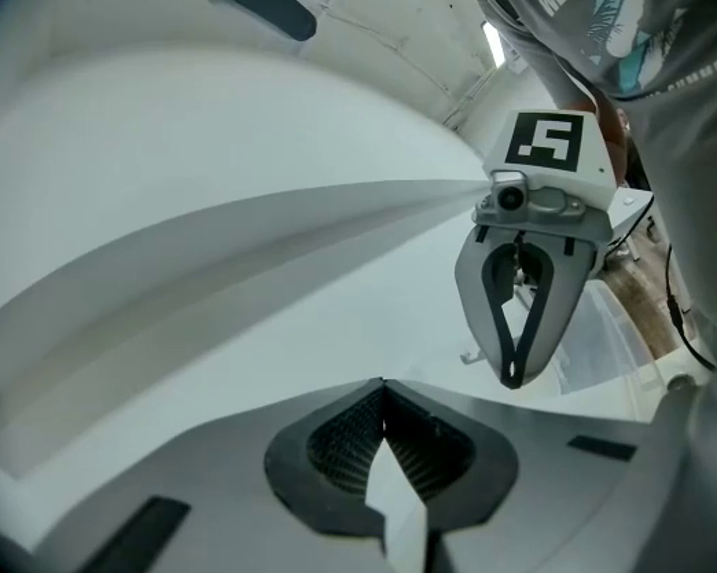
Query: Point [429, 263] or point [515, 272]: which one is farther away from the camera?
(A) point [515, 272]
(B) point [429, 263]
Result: B
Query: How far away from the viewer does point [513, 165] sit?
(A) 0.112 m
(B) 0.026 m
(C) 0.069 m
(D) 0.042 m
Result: A
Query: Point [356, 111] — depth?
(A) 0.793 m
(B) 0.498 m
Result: A
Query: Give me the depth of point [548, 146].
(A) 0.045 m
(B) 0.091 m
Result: B
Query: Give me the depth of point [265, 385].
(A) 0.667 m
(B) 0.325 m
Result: B
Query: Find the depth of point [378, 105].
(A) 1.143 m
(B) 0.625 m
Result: A
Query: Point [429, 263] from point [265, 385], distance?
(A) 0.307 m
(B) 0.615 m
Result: B
